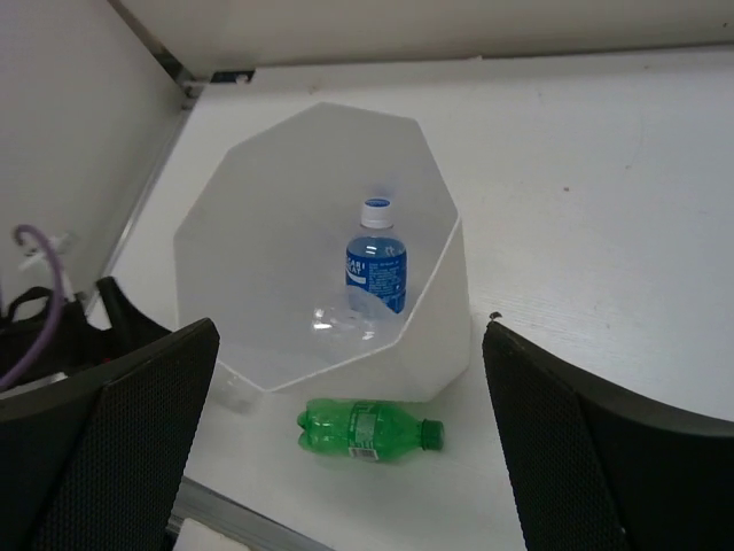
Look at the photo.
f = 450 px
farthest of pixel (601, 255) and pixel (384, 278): pixel (601, 255)
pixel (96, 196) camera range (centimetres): 83.3
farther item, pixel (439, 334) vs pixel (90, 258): pixel (90, 258)
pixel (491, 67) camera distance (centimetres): 66.9
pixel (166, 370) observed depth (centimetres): 11.4
